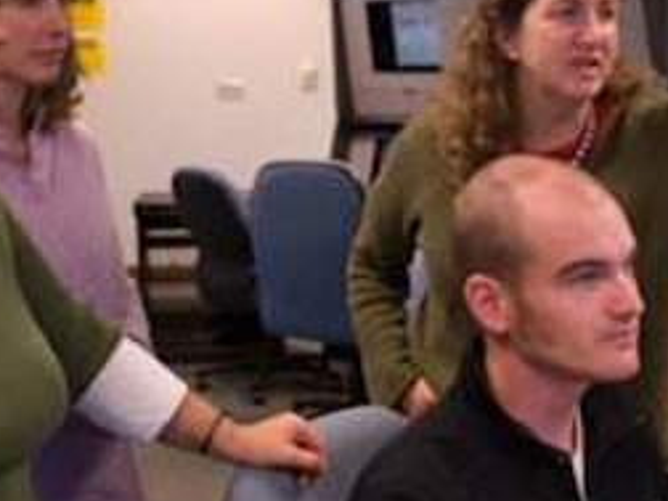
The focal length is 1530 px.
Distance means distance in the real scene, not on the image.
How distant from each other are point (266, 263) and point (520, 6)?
3.17 meters

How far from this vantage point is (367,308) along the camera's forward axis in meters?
2.38

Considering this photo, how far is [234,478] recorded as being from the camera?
1.57 m

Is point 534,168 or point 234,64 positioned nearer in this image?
point 534,168

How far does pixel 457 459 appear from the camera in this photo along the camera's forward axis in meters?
1.43

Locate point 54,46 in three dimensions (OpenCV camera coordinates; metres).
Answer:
(-0.33, -0.24, 1.81)

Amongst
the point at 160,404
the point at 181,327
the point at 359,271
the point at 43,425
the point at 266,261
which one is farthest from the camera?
the point at 181,327

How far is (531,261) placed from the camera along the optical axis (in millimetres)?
1450

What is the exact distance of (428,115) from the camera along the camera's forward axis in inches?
88.4

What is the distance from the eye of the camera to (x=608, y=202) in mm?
1479

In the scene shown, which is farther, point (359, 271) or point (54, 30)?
point (359, 271)

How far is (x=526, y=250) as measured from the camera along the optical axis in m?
1.45

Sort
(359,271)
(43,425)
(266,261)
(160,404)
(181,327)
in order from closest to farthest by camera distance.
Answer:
1. (43,425)
2. (160,404)
3. (359,271)
4. (266,261)
5. (181,327)

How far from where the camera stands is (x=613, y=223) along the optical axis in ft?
4.79

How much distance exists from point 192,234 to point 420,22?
1.23 m

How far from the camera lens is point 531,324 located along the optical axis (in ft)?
4.75

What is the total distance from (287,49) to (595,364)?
271 inches

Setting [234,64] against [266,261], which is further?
[234,64]

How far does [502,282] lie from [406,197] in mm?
840

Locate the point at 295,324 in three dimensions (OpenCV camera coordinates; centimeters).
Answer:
(-13, 25, 516)

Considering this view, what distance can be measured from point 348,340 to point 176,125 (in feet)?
11.5

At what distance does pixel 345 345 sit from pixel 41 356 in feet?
12.5

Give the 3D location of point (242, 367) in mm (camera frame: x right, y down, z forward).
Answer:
(-382, 489, 6405)
